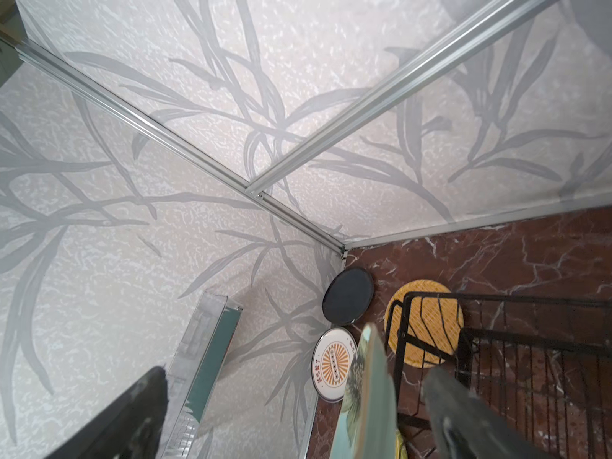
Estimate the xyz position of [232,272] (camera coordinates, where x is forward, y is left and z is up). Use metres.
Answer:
(0.734, 0.213, -0.117)

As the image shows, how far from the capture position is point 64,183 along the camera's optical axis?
1.762ft

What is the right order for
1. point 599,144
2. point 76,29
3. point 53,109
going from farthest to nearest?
point 53,109 → point 76,29 → point 599,144

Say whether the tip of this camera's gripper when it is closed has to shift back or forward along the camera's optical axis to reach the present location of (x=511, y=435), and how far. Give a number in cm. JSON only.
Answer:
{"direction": "back", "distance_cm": 3.0}

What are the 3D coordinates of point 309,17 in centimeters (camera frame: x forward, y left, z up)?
(36.1, -0.4, 27.6)

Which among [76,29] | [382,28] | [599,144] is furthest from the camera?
[76,29]

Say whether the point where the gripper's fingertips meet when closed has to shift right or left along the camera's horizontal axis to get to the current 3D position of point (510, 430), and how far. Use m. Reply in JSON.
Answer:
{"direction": "right", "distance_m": 0.055}

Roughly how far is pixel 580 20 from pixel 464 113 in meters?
0.141

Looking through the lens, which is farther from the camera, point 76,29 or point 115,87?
point 115,87

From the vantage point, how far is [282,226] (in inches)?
33.68

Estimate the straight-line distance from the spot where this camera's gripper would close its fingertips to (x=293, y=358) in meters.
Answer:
0.786

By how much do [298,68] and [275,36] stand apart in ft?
0.183

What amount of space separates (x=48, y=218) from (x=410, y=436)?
852mm

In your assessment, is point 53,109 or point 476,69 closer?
point 476,69

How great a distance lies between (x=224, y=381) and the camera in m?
0.676

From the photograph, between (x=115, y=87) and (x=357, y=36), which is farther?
(x=115, y=87)

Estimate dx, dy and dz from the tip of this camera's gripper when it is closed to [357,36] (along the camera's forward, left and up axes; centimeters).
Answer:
(27.3, -7.5, 30.4)

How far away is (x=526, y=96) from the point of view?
1.255 ft

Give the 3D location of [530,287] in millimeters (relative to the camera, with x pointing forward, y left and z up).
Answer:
(484, -403, -97)

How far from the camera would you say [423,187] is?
0.596 meters

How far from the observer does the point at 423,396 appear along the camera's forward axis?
53.5cm

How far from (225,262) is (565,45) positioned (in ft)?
2.406

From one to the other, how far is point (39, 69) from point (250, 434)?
965 millimetres

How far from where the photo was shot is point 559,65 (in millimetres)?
343

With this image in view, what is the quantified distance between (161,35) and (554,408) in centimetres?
83.8

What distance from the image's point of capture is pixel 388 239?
2.613 feet

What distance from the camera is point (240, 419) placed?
68.5 cm
